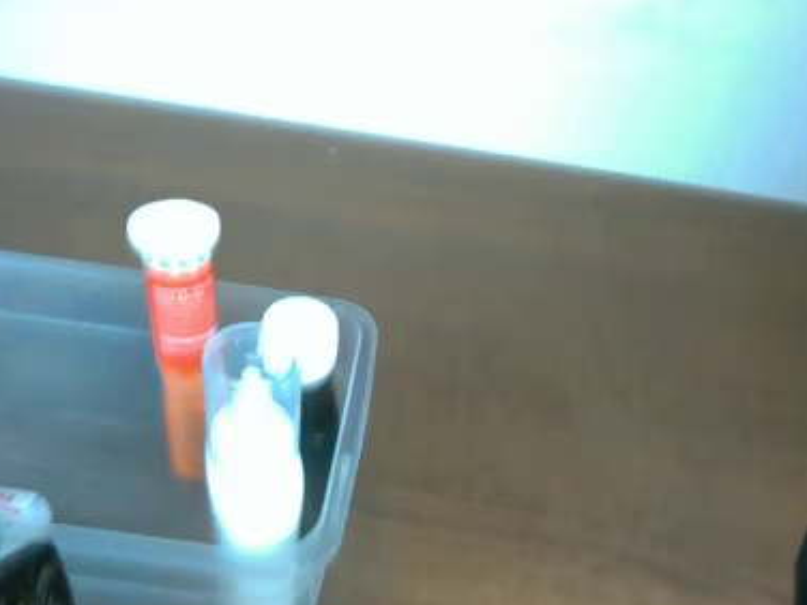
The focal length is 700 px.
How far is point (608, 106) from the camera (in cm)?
61.6
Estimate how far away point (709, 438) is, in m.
0.41
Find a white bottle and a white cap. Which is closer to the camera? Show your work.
White bottle: at (254, 477), depth ≈ 22.3 cm
White cap: at (174, 224), depth ≈ 26.8 cm
Compare the depths: 22.3 < 26.8
Closer to the camera: white bottle
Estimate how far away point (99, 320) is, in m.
0.32
